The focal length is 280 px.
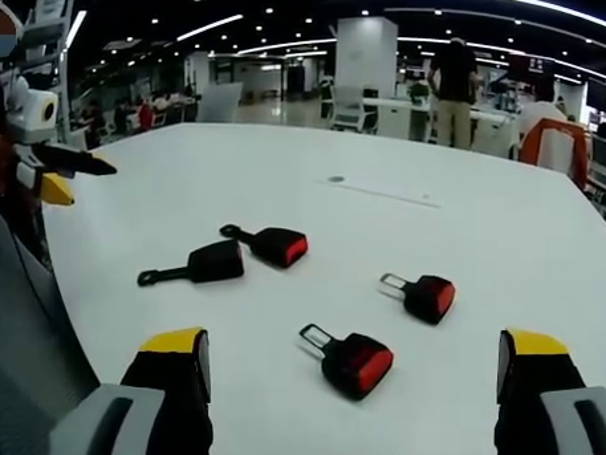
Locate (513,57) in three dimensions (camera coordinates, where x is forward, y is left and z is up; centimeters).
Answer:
(237.8, -269.3, 223.2)

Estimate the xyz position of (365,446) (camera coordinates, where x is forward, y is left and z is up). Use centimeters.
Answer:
(16.2, -4.0, -16.8)

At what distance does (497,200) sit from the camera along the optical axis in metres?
0.541

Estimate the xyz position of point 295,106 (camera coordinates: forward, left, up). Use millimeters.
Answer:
(5612, 221, 2566)

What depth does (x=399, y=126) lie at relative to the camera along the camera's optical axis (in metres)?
3.046

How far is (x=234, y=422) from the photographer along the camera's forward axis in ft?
0.606

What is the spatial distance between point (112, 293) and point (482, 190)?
0.792 metres

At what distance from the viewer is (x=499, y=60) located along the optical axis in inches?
168.12

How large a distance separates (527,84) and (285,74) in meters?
5.098

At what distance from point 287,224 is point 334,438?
1.167 feet

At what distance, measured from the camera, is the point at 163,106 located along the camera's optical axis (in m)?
4.466

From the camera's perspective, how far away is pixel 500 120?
244.7cm

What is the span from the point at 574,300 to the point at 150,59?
7442mm

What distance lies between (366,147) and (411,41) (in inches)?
238.69

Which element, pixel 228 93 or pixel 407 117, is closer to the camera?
pixel 228 93

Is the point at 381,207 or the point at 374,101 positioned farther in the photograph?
the point at 374,101

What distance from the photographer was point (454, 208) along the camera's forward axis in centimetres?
51.0

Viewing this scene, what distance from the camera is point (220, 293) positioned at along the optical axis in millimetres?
330

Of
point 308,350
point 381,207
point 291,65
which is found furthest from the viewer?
point 291,65

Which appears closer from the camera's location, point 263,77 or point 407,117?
point 407,117

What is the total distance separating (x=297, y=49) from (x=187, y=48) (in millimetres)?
2739

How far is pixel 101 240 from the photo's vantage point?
43.8 centimetres

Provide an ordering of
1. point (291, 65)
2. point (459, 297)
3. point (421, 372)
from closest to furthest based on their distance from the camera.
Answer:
point (421, 372) → point (459, 297) → point (291, 65)
